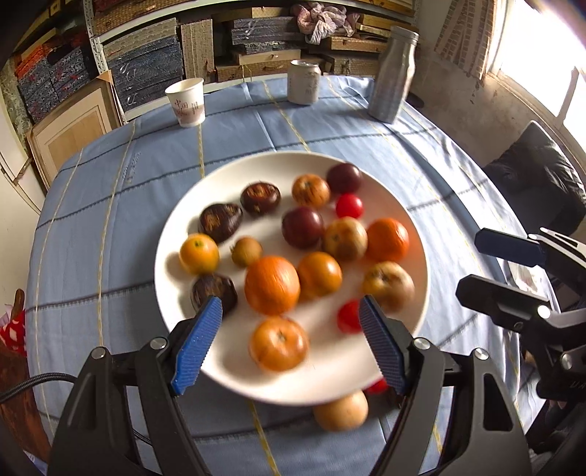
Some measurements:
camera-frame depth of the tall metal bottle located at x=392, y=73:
29.6 cm
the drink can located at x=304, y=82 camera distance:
34.8 cm
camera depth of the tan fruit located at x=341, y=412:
12.8 cm
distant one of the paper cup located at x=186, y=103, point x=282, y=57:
point x=282, y=57
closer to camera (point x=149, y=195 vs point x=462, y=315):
point x=462, y=315
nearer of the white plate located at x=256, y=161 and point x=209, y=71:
the white plate located at x=256, y=161
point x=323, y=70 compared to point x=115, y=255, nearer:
point x=115, y=255
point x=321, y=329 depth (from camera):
18.2 cm
